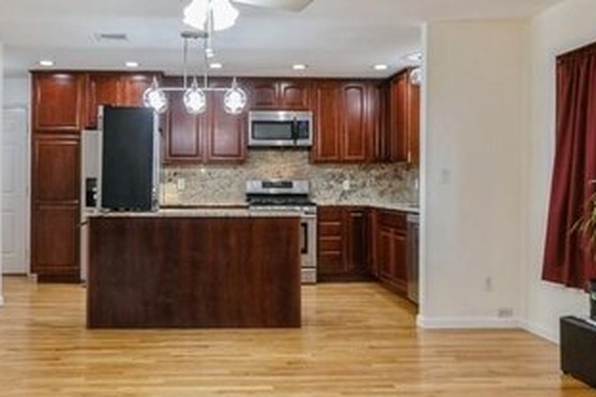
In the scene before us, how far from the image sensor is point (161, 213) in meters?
5.30

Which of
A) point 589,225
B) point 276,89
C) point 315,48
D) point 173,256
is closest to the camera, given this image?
point 589,225

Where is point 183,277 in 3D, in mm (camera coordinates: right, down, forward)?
(-921, 620, 5267)

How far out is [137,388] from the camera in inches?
145

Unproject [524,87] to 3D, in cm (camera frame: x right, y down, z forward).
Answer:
(176, -88, 550)

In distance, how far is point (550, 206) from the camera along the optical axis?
4.95m

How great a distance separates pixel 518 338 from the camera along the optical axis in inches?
203

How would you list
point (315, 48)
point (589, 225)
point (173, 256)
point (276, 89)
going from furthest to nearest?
point (276, 89) → point (315, 48) → point (173, 256) → point (589, 225)

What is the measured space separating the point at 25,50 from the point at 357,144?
12.7 ft

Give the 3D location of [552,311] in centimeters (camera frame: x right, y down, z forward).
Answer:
(182, 81, 512)

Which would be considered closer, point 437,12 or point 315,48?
point 437,12

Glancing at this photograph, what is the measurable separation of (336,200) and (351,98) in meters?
1.23

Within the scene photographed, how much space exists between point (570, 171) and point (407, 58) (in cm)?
254

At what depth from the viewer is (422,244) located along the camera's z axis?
5544mm

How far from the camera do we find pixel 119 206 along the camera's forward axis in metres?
5.54

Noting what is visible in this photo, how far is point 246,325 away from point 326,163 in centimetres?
325

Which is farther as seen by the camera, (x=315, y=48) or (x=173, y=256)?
(x=315, y=48)

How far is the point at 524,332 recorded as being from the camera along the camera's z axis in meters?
5.35

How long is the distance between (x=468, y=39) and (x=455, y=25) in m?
0.15

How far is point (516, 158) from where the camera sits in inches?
217

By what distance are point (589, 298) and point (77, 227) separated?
5036 millimetres

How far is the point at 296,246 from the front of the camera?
5.39 metres

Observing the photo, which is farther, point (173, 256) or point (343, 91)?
point (343, 91)
